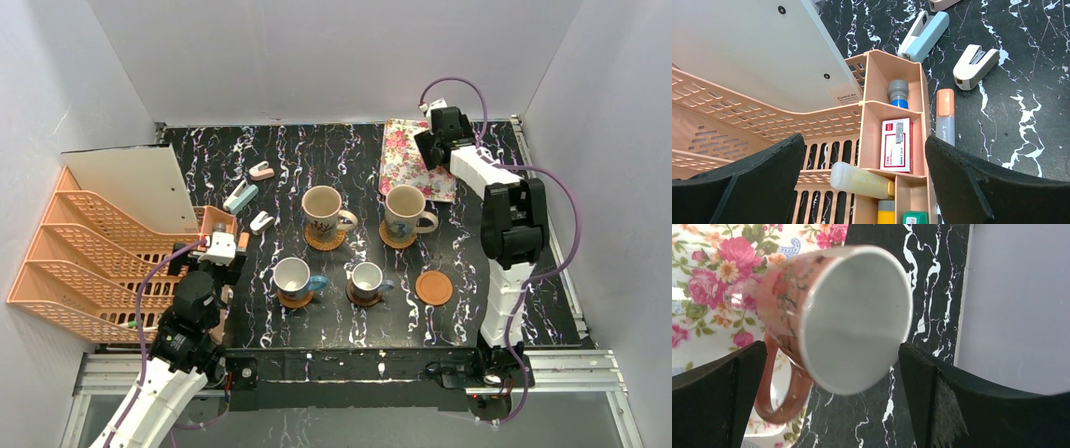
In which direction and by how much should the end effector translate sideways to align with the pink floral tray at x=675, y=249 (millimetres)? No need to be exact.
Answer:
left 113
